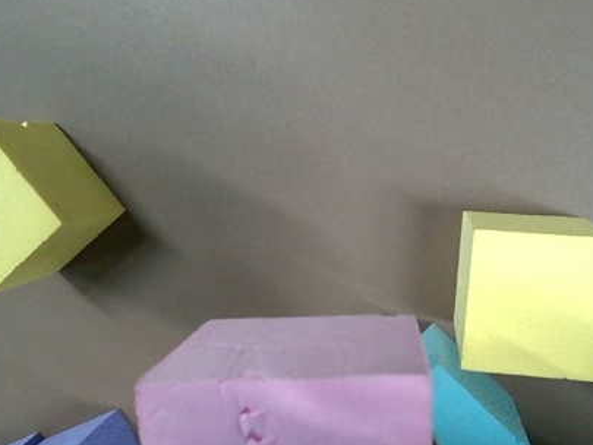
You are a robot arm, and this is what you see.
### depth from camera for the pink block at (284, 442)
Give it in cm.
Roughly 11.2cm.

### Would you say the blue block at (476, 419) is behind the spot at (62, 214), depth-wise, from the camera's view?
No.

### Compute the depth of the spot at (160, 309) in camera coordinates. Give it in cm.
Roughly 32.8cm.

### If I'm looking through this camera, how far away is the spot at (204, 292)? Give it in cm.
Roughly 32.0cm.

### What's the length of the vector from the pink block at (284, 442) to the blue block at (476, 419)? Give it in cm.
Roughly 15.3cm.

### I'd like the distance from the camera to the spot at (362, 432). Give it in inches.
Roughly 4.3in.

